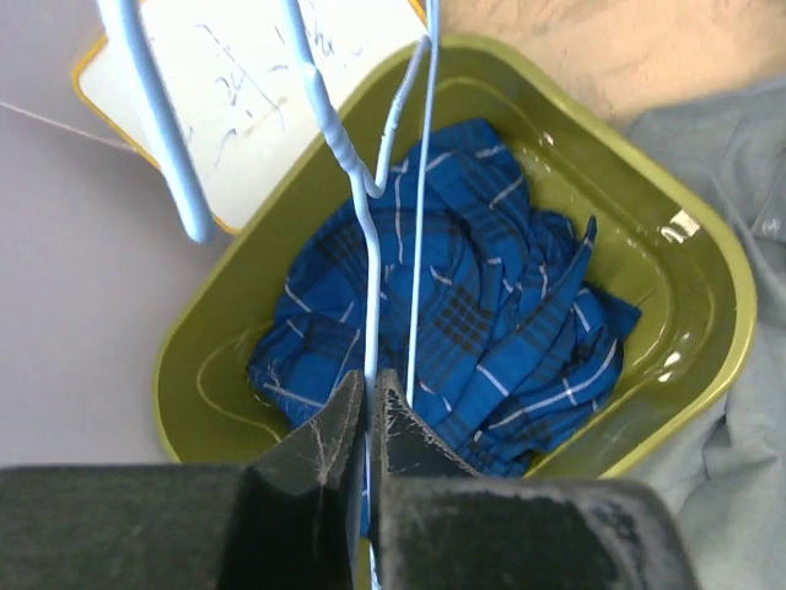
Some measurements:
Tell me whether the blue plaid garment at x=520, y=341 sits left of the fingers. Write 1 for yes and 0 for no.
0
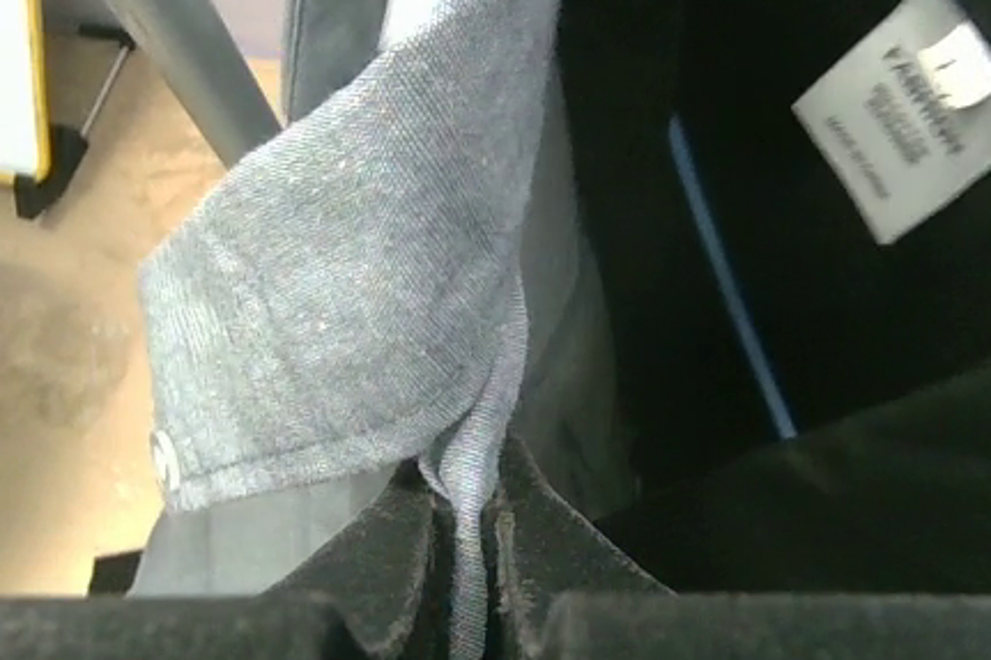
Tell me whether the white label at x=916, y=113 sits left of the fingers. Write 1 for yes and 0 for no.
0
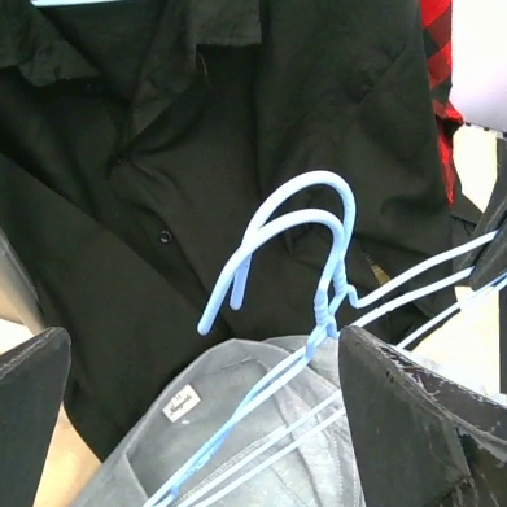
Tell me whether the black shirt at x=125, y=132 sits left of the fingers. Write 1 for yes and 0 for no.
1
